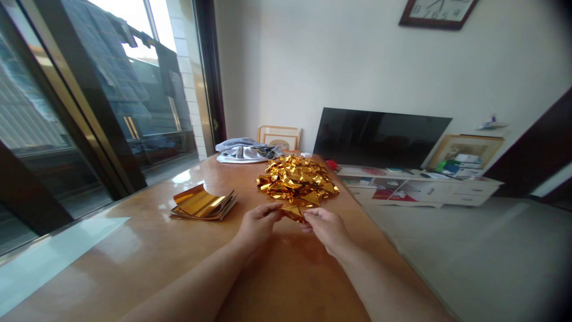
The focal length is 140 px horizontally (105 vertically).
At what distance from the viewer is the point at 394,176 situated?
5.114ft

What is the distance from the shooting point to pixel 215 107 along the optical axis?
4.143ft

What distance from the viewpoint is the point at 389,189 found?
5.664ft

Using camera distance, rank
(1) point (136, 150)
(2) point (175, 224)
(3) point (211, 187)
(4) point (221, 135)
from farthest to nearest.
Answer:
(3) point (211, 187) > (4) point (221, 135) > (1) point (136, 150) > (2) point (175, 224)

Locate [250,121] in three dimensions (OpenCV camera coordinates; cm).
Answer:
(-41.6, -65.2, 160.8)

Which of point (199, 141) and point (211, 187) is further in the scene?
point (211, 187)

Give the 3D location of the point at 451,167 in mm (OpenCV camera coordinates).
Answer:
(1982, 42, 1725)

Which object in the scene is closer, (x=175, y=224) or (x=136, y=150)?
(x=175, y=224)

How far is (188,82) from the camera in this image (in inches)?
46.35

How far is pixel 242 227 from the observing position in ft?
0.947

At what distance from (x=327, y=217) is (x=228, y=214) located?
0.306 metres

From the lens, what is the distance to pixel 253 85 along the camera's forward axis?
58.85 inches

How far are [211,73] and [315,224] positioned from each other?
60.59 inches

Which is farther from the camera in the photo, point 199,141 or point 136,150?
point 199,141

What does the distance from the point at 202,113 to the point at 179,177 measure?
2.034m

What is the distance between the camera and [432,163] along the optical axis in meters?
1.779

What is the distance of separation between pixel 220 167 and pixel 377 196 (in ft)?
5.970

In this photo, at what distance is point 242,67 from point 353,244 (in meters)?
1.899

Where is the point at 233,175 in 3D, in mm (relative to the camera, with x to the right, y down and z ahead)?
(-600, 156, 1597)

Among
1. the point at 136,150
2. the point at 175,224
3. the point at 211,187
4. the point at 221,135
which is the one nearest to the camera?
the point at 175,224

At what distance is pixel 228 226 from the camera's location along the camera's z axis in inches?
15.77

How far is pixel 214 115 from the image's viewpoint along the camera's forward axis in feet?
4.232

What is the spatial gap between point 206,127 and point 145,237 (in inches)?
51.65
